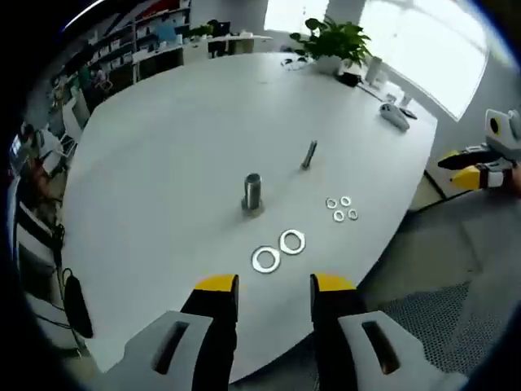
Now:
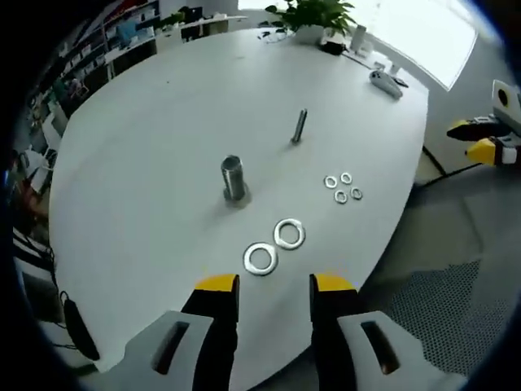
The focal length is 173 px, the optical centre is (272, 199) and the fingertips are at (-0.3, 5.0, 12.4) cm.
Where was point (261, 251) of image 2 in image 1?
[267, 253]
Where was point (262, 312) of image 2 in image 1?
[264, 306]
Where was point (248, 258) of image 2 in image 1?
[256, 258]
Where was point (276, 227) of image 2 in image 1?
[281, 235]
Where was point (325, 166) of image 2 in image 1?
[329, 189]
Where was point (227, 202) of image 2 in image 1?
[243, 211]
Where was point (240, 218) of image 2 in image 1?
[252, 225]
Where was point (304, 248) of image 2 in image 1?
[304, 255]
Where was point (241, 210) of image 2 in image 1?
[254, 219]
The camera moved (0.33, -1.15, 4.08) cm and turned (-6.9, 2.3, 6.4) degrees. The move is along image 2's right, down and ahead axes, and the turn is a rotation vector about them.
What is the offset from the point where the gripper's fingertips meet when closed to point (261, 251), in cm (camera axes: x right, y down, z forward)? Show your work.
Match in image 1: (267, 253)
Lens distortion: small
Corrected for the turn = (267, 253) rotated by (6.9, -2.3, -6.4) degrees = (265, 232)
Shift in y = 232 - 251 = -19 px
Pixels from centre = 232 - 199 = 33 px
Depth = (focal length * move down - pixels from centre * move ahead) / shift = (173 * (-1.15) - 33 * 4.08) / (-19) = (-198.95 - 134.64) / (-19) = -333.59 / (-19) = 17.6 cm
Right of the camera ≈ -1.1 cm
Down from the camera ≈ 5.5 cm
Offset = (right, down, depth) - fingertips = (-1.1, 5.5, 17.6) - (-0.3, 5.0, 12.4) = (-0.8, 0.5, 5.2) cm
If I closed now, would that point be between the fingertips? no
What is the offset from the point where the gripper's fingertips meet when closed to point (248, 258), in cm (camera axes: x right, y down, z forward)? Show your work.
Match in image 1: (256, 258)
Lens distortion: small
Corrected for the turn = (256, 258) rotated by (6.9, -2.3, -6.4) degrees = (255, 238)
Shift in y = 238 - 258 = -20 px
Pixels from centre = 238 - 199 = 39 px
Depth = (focal length * move down - pixels from centre * move ahead) / shift = (173 * (-1.15) - 39 * 4.08) / (-20) = (-198.95 - 159.12) / (-20) = -358.07 / (-20) = 17.9 cm
Right of the camera ≈ -2.6 cm
Down from the camera ≈ 6.5 cm
Offset = (right, down, depth) - fingertips = (-2.6, 6.5, 17.9) - (-0.3, 5.0, 12.4) = (-2.3, 1.5, 5.5) cm
If I closed now, would that point be between the fingertips? no
